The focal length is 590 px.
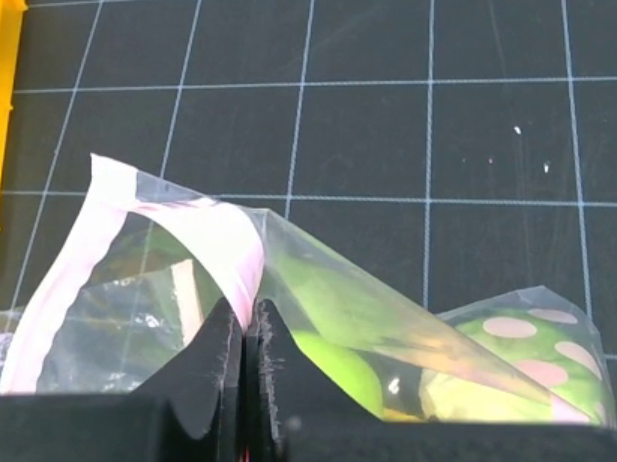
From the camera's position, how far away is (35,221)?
1.566 feet

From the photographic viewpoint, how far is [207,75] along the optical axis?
1.702 ft

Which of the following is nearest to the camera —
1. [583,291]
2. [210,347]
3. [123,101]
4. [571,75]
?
[210,347]

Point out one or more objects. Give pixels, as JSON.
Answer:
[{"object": "zipper", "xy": [81, 255]}]

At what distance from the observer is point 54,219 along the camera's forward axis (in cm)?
47.6

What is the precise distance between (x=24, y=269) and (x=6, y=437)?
1.572ft

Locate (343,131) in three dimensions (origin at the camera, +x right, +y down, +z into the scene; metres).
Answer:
(0.027, -0.080, 0.478)

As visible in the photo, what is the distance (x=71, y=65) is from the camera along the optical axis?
1.787ft

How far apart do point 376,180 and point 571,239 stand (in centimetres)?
14.1

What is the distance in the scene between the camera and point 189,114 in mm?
503

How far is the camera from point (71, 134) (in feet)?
1.675

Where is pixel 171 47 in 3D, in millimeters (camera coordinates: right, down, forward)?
(-127, -170, 538)

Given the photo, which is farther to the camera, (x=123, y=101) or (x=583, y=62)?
(x=123, y=101)

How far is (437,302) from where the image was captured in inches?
16.25

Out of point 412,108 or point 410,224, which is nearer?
point 410,224

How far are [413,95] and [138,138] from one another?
0.764 ft

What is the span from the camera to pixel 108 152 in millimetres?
498
